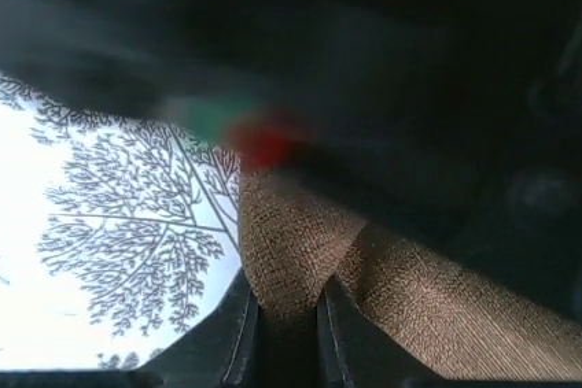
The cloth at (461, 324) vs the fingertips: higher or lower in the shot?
Lower
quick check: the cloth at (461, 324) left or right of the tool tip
Right
